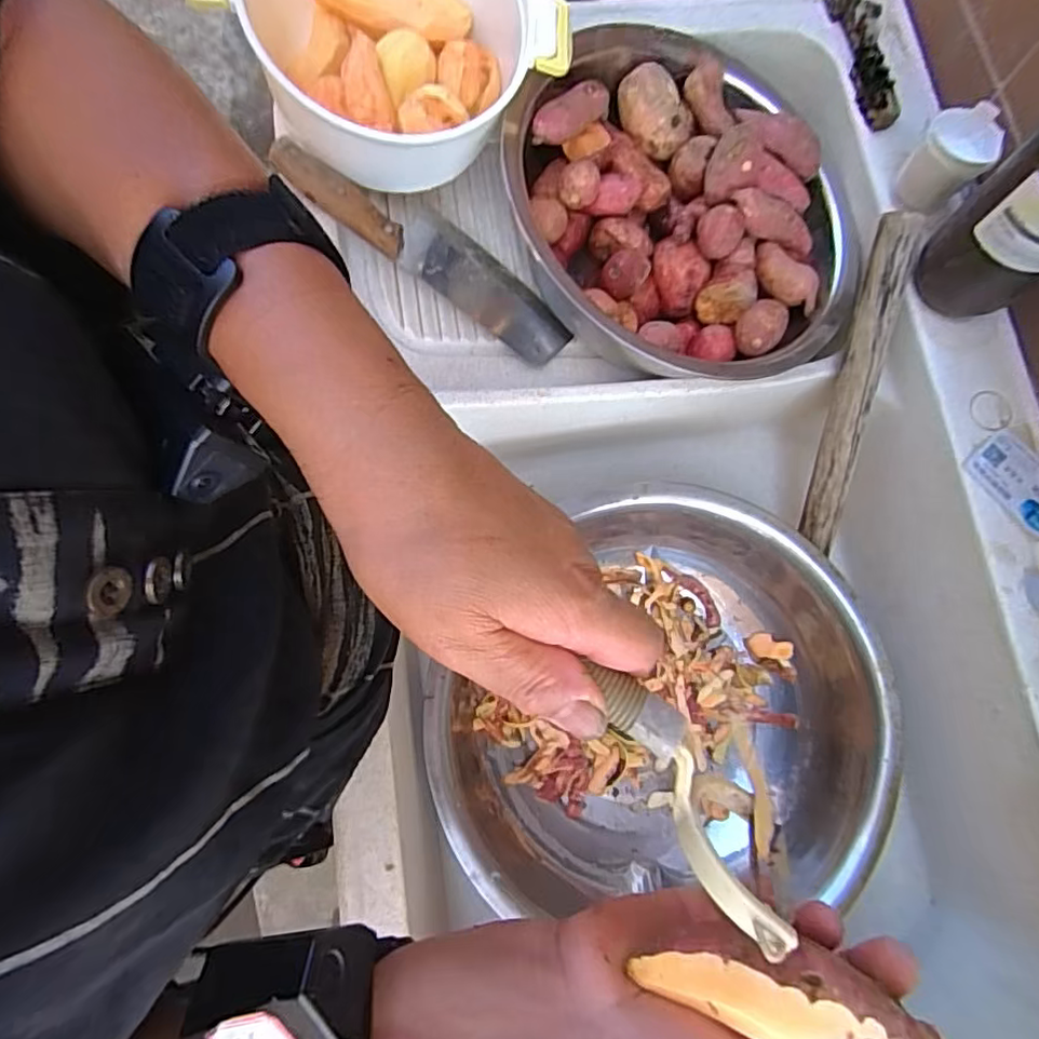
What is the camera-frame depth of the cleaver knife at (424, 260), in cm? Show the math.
Opposite edges: (277, 138), (563, 350)
Physical span parallel to the image plane: about 31.4 cm
Span in pixels = sqrt((563 - 277)^2 + (350 - 138)^2) = 356 px
Focal length: about 630 px
Depth = focal length * physical span / span in pixels = 630 * 31.4 / 356 = 55.6 cm
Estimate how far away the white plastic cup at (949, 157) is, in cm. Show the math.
Opposite edges: (894, 194), (998, 114)
Physical span parallel to the image plane: about 10.9 cm
Span in pixels = sqrt((998 - 894)^2 + (194 - 114)^2) = 131 px
Depth = focal length * physical span / span in pixels = 630 * 10.9 / 131 = 52.4 cm
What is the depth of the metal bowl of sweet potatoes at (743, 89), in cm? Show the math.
Opposite edges: (508, 208), (846, 208)
Physical span parallel to the image plane: about 30.3 cm
Span in pixels = 846 - 508 = 338 px
Depth = focal length * physical span / span in pixels = 630 * 30.3 / 338 = 56.5 cm
